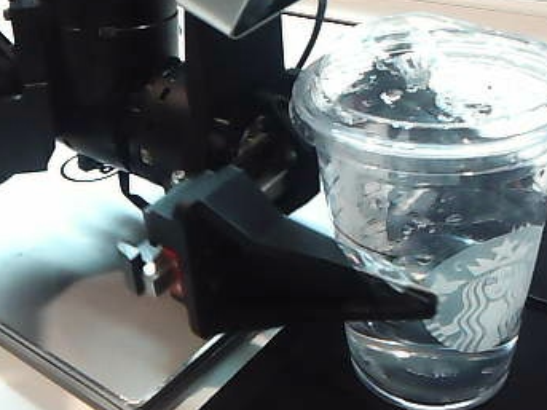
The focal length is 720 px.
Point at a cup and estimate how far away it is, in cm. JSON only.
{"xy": [436, 118], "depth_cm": 20.8}
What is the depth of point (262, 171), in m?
0.260
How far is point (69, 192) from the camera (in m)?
0.402
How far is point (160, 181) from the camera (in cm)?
30.4
